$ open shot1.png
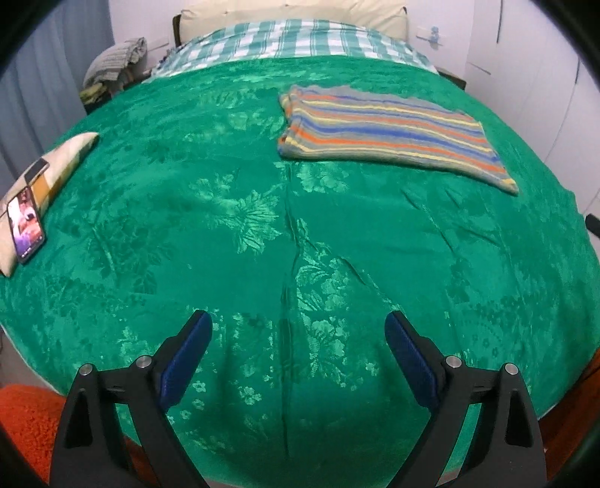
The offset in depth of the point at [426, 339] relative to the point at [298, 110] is -22.3 centimetres.
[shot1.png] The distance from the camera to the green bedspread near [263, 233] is 18.8 centimetres.
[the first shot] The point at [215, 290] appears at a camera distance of 16.0 centimetres.
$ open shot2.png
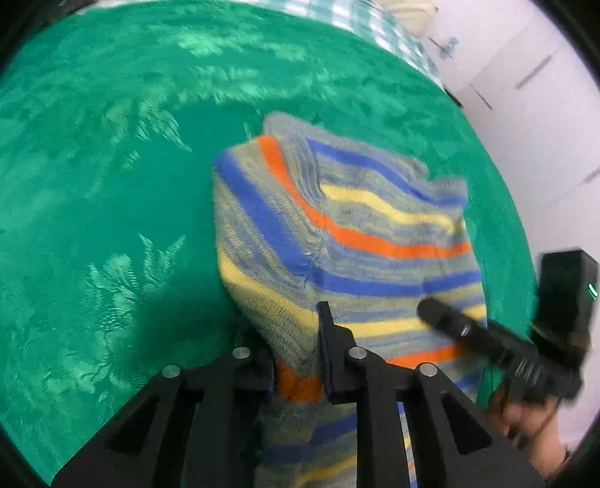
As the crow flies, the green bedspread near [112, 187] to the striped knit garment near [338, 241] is 12.9 centimetres.
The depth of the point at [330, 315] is 10.0 centimetres.
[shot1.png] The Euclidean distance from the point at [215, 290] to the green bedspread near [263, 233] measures 6.0 centimetres.
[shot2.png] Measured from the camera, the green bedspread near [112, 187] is 9.1 centimetres away.
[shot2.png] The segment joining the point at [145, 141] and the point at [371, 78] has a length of 35.5 centimetres.
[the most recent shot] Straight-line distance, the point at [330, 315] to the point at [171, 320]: 7.0 centimetres.
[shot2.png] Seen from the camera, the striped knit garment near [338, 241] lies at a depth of 12.6 centimetres.
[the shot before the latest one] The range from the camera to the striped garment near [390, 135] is 28.1 centimetres.
